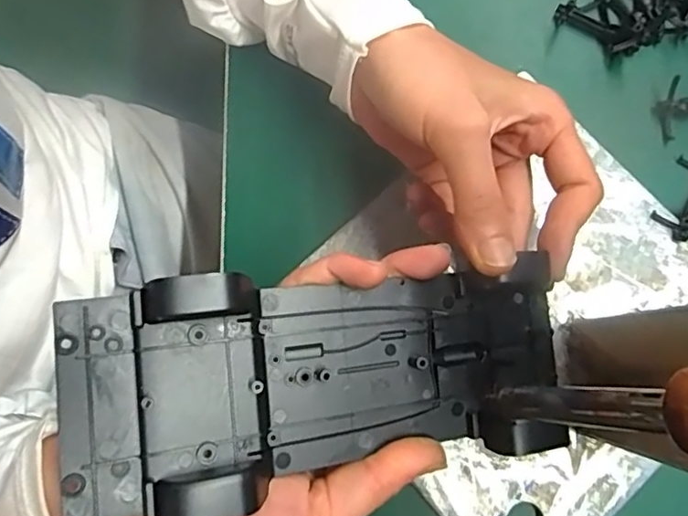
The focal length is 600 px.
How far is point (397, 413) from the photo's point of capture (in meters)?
0.24

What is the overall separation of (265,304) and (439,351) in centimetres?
7.5

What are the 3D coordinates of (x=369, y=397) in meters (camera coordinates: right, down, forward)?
(0.011, 0.054, 0.235)

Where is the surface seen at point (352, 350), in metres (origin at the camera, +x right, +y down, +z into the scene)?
(0.004, 0.036, 0.234)

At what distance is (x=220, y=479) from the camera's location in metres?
0.20

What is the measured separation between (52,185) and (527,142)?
0.29m

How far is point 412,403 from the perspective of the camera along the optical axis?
0.24 metres

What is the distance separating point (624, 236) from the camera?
0.31 m

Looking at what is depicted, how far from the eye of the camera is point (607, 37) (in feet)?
1.09

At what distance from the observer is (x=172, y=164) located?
0.47m

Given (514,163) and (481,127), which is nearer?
(481,127)

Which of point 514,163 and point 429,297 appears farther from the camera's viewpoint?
point 514,163

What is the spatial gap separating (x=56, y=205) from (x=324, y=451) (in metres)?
0.25

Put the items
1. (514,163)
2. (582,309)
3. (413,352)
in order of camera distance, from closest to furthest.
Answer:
(413,352), (514,163), (582,309)

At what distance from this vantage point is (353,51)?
9.98 inches

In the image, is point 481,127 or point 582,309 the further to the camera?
point 582,309

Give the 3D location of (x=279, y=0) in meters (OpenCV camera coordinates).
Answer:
(-0.030, -0.120, 0.276)

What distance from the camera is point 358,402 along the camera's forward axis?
23.4cm

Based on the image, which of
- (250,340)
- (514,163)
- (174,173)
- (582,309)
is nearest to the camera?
(250,340)

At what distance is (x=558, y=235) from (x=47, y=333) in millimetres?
294

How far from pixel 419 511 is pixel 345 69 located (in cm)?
21.4

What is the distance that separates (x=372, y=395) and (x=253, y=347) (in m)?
0.05

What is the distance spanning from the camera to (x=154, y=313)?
0.665 feet
